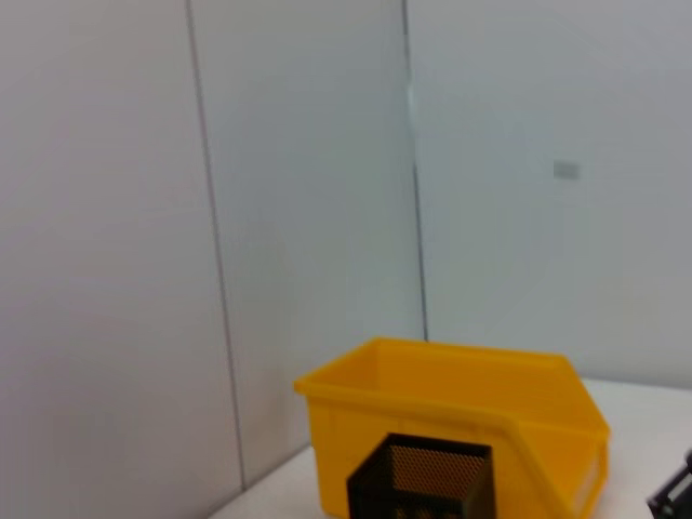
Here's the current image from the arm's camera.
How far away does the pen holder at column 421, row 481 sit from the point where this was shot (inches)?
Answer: 17.3 in
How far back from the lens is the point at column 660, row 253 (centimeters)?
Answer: 77.7 cm
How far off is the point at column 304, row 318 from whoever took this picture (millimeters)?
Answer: 693 mm
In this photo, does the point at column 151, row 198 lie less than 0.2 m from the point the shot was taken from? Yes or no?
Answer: no
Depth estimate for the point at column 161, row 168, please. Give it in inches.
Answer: 20.9 in
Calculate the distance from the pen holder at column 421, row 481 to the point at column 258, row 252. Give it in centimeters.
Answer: 27.8 cm
